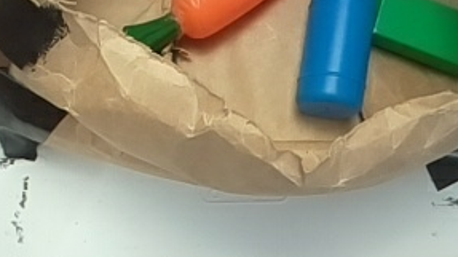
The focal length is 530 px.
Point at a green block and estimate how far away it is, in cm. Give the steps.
Pixel: (430, 32)
Opposite edges: (415, 63), (439, 2)
Span in pixels = √((439 - 415)² + (63 - 2)²) = 66 px
True span ≈ 3.3 cm
Depth = focal length · true span / span in pixels = 530 · 3.3 / 66 = 26.5 cm
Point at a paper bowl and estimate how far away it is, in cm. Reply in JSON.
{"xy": [152, 107], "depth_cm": 17.0}
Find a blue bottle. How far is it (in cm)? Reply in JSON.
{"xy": [339, 18], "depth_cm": 25.8}
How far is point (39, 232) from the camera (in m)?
0.293
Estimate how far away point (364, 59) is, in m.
0.260
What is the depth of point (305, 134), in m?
0.283
